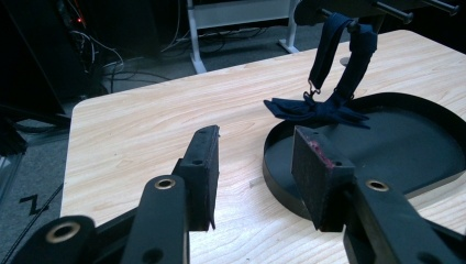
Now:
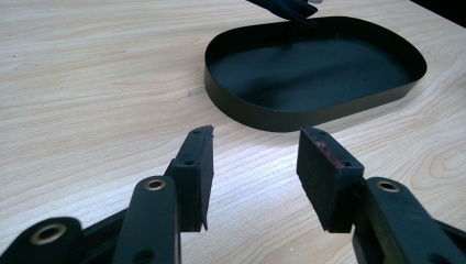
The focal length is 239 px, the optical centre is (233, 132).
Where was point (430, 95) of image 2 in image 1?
out of view
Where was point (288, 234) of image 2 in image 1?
out of view
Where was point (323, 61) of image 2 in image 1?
[370, 139]
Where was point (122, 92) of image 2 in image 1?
hidden
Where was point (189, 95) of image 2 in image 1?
[251, 186]
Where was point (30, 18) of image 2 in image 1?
[122, 114]
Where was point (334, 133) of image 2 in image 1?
hidden
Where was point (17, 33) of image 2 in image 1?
[114, 131]
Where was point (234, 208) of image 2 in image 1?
out of view
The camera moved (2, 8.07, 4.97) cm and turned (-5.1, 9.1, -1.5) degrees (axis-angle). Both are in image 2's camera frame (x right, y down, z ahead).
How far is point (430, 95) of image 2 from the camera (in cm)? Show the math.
In image 1: out of view, so can't triangulate
Depth ≈ 31.2 cm
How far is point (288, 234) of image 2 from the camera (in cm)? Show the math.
In image 1: out of view, so can't triangulate
Depth ≈ 17.6 cm
